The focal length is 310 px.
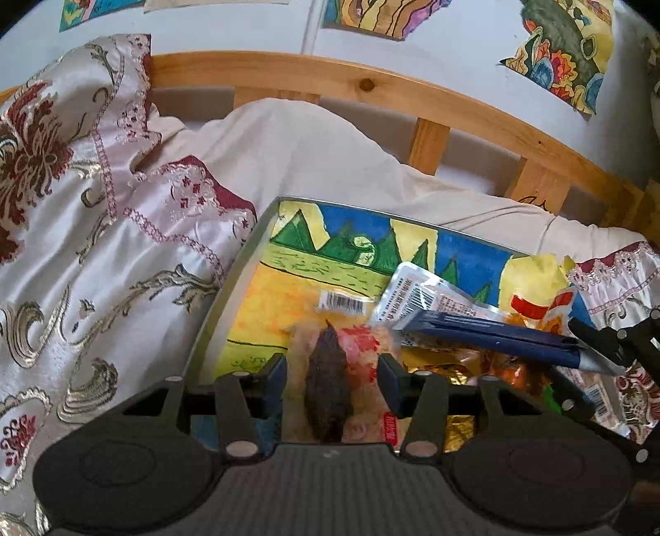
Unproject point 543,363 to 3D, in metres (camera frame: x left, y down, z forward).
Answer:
(-0.134, 0.048, 0.155)

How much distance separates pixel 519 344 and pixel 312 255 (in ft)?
0.639

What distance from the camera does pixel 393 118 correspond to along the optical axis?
371mm

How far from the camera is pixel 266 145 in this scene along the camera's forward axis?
0.984 ft

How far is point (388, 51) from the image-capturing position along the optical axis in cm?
34.8

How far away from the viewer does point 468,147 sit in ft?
1.299

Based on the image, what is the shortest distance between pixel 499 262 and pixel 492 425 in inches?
11.74

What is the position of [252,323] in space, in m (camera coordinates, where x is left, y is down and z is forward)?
(0.059, 0.027, 0.221)

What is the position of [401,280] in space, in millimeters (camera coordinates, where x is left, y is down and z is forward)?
(-58, -5, 247)

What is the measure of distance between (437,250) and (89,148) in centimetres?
37.2

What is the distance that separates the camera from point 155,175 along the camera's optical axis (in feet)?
0.703

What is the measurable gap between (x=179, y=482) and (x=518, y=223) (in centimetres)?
43.2

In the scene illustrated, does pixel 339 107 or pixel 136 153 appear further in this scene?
pixel 339 107

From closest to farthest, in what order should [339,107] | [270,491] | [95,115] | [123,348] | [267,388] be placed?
[270,491]
[267,388]
[123,348]
[95,115]
[339,107]

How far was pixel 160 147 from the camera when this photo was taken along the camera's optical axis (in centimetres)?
26.4

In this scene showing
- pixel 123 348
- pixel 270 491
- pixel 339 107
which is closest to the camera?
pixel 270 491

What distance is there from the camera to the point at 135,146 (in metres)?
0.230

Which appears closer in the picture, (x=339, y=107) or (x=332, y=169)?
(x=332, y=169)

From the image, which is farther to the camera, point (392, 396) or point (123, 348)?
point (123, 348)

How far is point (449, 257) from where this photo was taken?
30.8 cm

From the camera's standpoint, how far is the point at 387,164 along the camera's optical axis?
338mm

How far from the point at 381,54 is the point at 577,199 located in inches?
16.96

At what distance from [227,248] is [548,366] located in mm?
242
